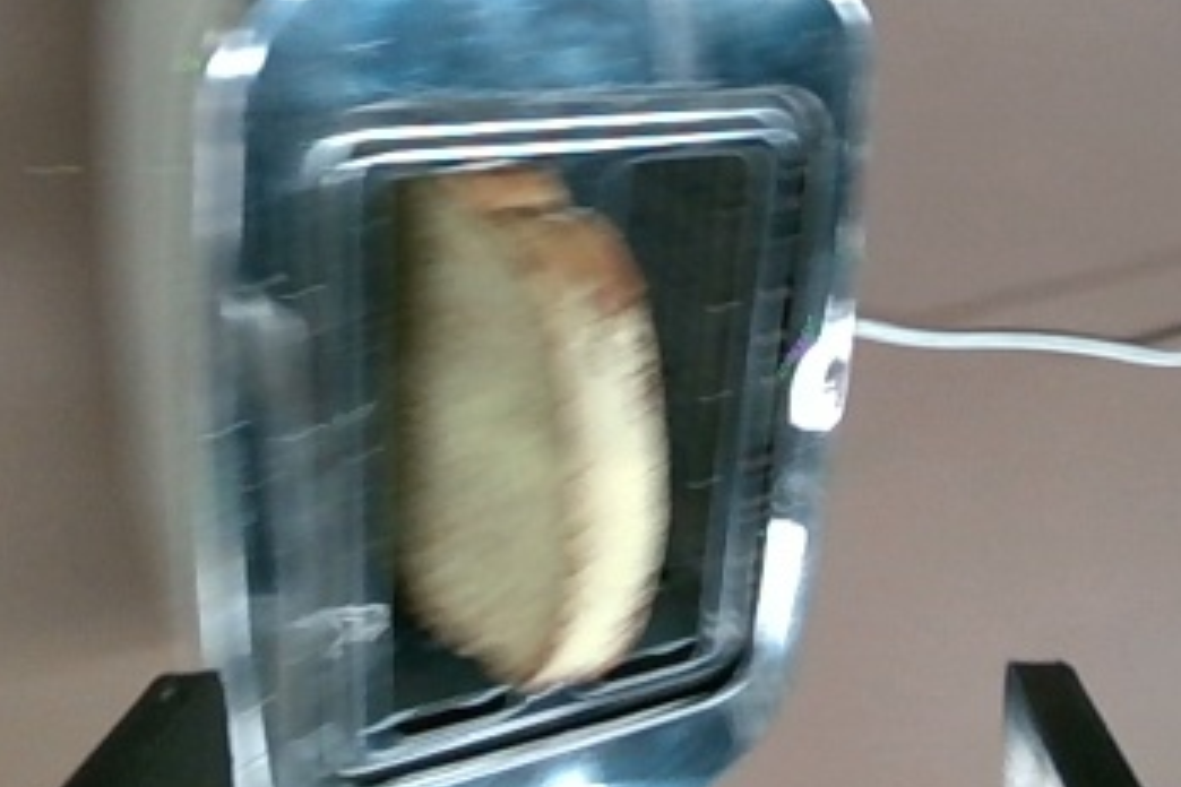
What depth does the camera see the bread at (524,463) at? 25.9 cm
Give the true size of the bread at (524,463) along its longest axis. 10.8 cm
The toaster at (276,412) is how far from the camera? 26.1 cm
